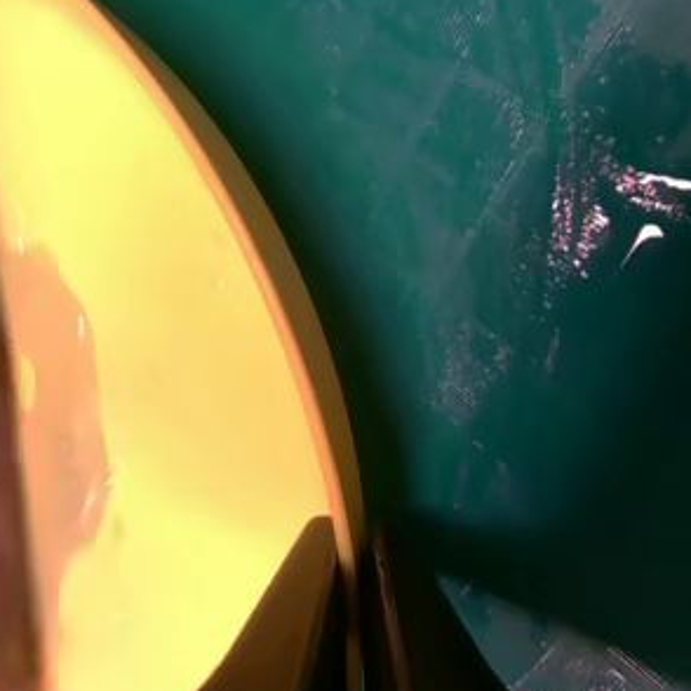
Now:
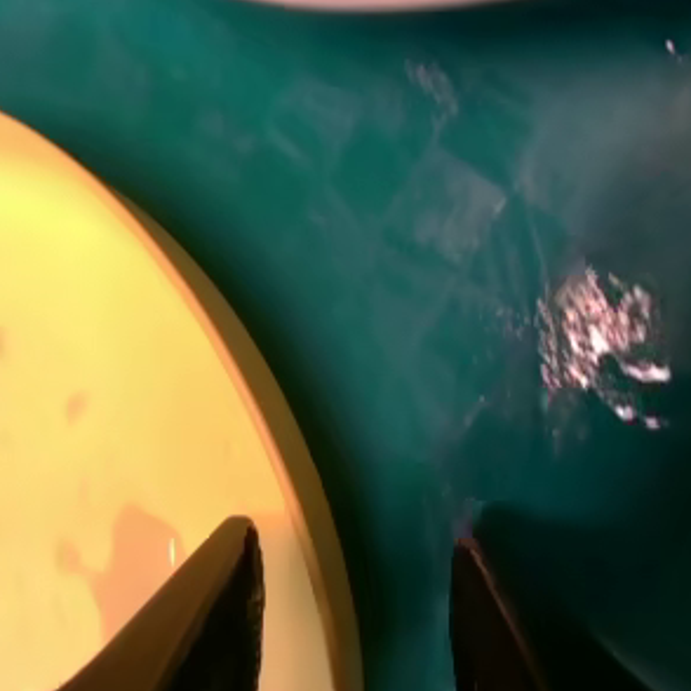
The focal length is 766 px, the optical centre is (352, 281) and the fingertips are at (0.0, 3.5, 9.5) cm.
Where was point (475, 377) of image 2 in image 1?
[478, 183]
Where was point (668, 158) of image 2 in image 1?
out of view
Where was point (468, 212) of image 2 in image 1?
out of view
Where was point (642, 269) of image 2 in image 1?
[680, 43]
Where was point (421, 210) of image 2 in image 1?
out of view
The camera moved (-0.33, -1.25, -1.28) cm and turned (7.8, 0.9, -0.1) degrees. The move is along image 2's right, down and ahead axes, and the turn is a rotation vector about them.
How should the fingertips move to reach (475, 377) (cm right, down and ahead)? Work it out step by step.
In image 1: (478, 183)
Lens distortion: small
With the camera's turn undone = (478, 183) rotated by (-7.8, -0.9, 0.1) degrees = (465, 288)
Disparity in y = 288 - 377 = -89 px
Pixels from centre = 288 - 281 = 7 px
Depth = (focal length * move down - pixels from centre * move ahead) / disparity = (766 * (-1.25) - 7 * (-1.28)) / (-89) = (-957.5 - (-8.96)) / (-89) = -948.54 / (-89) = 10.7 cm
Right of the camera = (x - centre x) * depth / focal length = (475 - 352) * 10.7 / 766 = 1.7 cm
Down from the camera = (y - centre y) * depth / focal length = (377 - 281) * 10.7 / 766 = 1.3 cm
From the fingertips = (right, down, depth) - fingertips = (1.7, 1.3, 10.7) - (0.0, 3.5, 9.5) = (1.7, -2.2, 1.2) cm
Between the fingers? no
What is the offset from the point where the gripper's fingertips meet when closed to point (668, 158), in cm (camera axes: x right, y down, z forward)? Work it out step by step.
In image 1: out of view, so can't triangulate
Depth by eye: about 9.4 cm
Right of the camera = (x - centre x) * depth / focal length = (668 - 352) * 9.4 / 766 = 3.9 cm
Down from the camera = (y - centre y) * depth / focal length = (158 - 281) * 9.4 / 766 = -1.5 cm
From the fingertips = (right, down, depth) - fingertips = (3.9, -1.5, 9.4) - (0.0, 3.5, 9.5) = (3.9, -5.0, -0.1) cm
Between the fingers? no
